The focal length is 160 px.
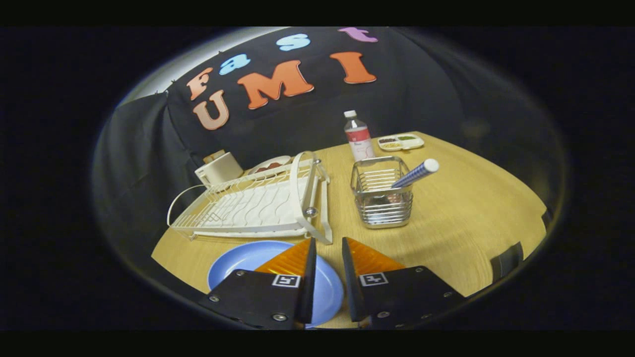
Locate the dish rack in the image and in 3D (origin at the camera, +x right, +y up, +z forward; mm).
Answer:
(253, 203), at (-189, -49, 389)

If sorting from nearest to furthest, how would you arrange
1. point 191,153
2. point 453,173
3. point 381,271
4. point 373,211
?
1. point 381,271
2. point 373,211
3. point 453,173
4. point 191,153

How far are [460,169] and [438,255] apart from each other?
0.884 ft

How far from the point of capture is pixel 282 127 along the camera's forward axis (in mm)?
681

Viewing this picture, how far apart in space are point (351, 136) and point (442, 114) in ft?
2.077

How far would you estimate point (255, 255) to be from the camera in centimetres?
21.3

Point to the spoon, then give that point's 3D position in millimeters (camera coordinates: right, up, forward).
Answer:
(415, 173), at (68, 16, 109)

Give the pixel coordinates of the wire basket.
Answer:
[382, 198]

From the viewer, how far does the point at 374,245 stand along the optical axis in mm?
188

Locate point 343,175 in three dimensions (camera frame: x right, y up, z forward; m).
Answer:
(0.042, 0.047, 0.400)

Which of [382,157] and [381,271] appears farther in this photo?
[382,157]

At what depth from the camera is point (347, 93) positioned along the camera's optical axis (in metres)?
0.536

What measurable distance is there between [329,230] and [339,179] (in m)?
0.194

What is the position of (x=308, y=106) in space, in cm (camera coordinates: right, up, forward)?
(-7.9, 49.1, 59.6)

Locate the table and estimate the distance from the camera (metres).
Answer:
[461,217], 0.169 metres

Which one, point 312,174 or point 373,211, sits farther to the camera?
point 312,174

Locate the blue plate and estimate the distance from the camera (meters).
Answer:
(248, 260), 0.205 meters

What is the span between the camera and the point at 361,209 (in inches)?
7.55

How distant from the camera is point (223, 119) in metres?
0.638

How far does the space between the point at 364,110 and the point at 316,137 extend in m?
0.284

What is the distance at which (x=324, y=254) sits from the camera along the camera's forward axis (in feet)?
0.649

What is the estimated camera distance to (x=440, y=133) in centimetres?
60.7
